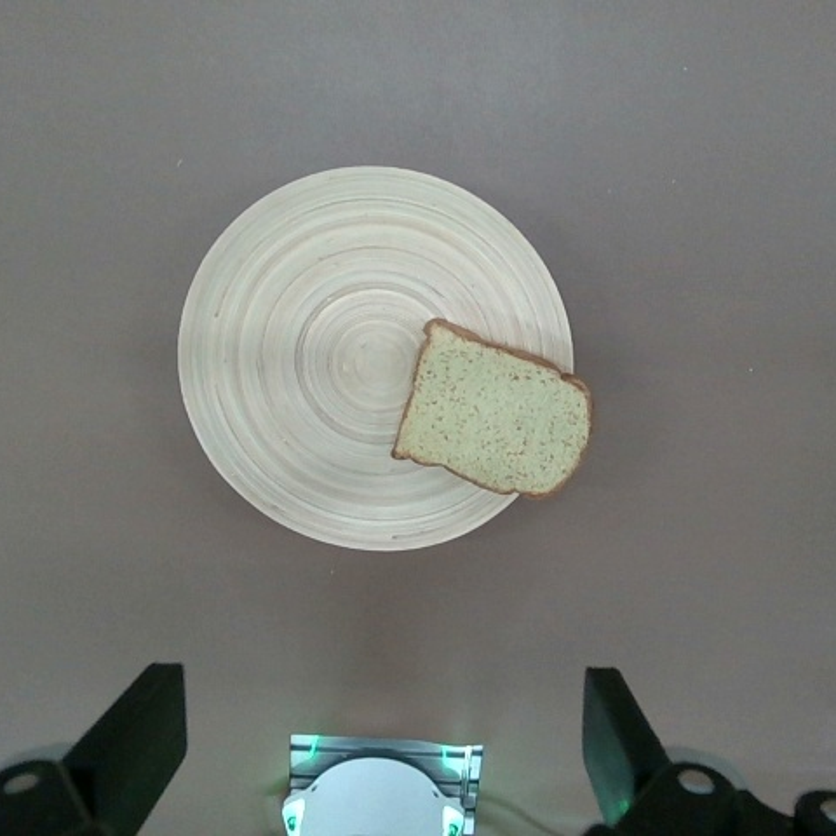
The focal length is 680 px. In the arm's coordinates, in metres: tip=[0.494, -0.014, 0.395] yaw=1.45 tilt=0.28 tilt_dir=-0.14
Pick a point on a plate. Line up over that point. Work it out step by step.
Plate: pixel (312, 338)
Going straight down, the gripper lands at: (417, 328)
Offset right in the image ≈ -0.083 m
Offset up in the image ≈ -0.007 m
Image right, in the arm's axes = (cos(yaw), sin(yaw)) = (cos(1.45), sin(1.45)) = (0.121, 0.993)
Image up, in the arm's axes = (-sin(yaw), cos(yaw)) = (-0.993, 0.121)
Move = offset right * image right + offset up * image up = -0.083 * (0.121, 0.993) + (-0.007) * (-0.993, 0.121) = (-0.003, -0.083) m
Target = tip + move = (0.494, -0.014) + (-0.003, -0.083) = (0.491, -0.097) m
Length of the move = sqrt((-0.003)^2 + (-0.083)^2) = 0.083 m
Lined up before the move (within 0.02 m)? 0.083 >= 0.02, so no
